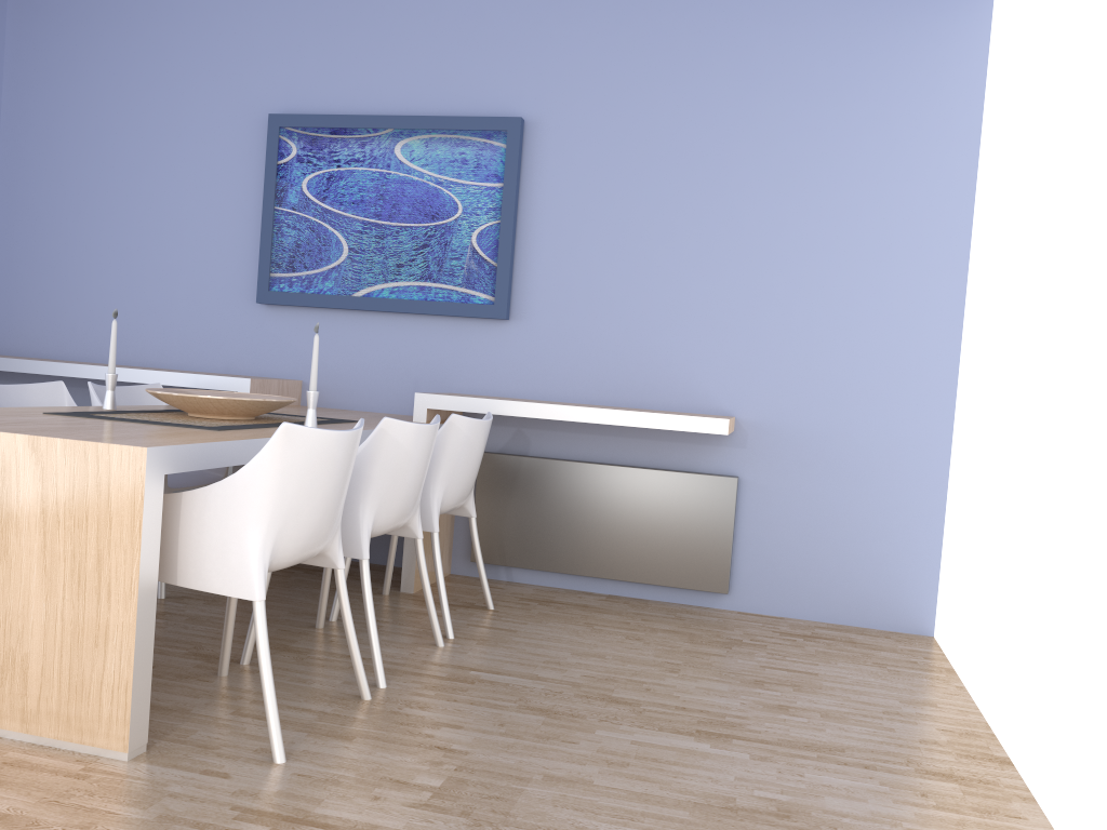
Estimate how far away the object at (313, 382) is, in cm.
311.7
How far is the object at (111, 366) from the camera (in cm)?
329.3
